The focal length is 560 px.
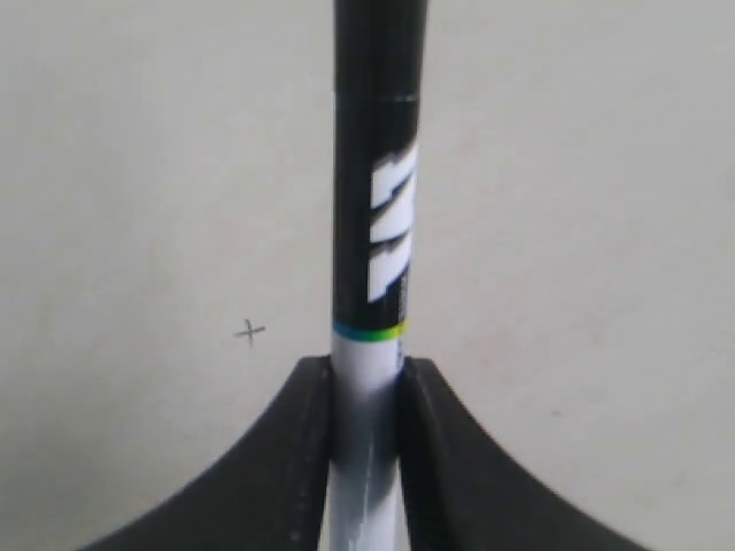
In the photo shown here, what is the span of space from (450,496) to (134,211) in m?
0.130

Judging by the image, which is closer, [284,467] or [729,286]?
[284,467]

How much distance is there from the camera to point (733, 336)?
17.7 cm

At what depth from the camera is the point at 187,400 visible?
18.5cm

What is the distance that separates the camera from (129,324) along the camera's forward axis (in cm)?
17.7

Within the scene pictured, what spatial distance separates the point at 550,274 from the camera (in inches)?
6.75

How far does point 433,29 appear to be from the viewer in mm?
150

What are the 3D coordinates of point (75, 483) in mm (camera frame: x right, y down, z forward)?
(-99, 80, 195)

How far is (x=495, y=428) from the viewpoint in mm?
187

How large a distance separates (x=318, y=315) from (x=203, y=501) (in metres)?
0.109

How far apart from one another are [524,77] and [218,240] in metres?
0.098

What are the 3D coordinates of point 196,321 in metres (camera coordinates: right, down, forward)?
(-0.053, 0.022, 0.177)

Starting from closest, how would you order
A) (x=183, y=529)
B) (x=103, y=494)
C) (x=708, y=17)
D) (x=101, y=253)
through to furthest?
(x=183, y=529)
(x=708, y=17)
(x=101, y=253)
(x=103, y=494)

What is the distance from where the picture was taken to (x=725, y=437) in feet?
0.616

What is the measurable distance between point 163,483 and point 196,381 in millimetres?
41

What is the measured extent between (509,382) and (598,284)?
4.2 centimetres

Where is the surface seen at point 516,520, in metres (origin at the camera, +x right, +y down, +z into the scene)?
(0.017, 0.031, 0.065)

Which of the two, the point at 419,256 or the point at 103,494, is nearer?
the point at 419,256

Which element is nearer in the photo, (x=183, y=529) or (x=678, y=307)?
(x=183, y=529)

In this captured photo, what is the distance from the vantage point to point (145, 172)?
0.162 metres

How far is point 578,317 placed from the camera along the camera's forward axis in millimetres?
176

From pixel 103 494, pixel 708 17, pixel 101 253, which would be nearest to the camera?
pixel 708 17
